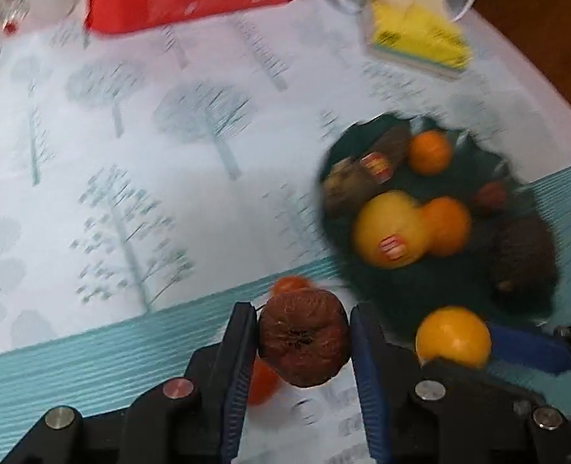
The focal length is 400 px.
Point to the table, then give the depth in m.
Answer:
[42,140], 0.298 m

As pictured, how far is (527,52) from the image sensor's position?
5.225ft

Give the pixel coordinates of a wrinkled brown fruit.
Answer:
(305, 339)

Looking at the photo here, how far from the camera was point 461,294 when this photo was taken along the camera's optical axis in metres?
0.29

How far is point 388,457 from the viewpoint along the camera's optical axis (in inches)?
2.61

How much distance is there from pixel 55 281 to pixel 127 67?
23.6cm

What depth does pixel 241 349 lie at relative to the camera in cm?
9.9

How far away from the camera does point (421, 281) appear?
0.964 ft

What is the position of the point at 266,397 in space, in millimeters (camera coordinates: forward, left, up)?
(224, 12, -100)

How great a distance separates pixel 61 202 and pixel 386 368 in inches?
10.92

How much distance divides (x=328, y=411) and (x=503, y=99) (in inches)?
18.89

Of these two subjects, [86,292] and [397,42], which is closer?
[86,292]

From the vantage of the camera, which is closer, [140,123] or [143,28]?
[140,123]

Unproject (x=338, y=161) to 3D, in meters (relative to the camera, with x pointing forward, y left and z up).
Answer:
(0.310, -0.042, 0.056)

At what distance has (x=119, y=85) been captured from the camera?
1.136 feet

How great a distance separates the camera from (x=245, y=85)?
0.38 m

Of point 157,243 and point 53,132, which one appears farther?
point 53,132

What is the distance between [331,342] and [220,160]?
0.23 m

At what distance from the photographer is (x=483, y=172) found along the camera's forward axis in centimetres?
36.3
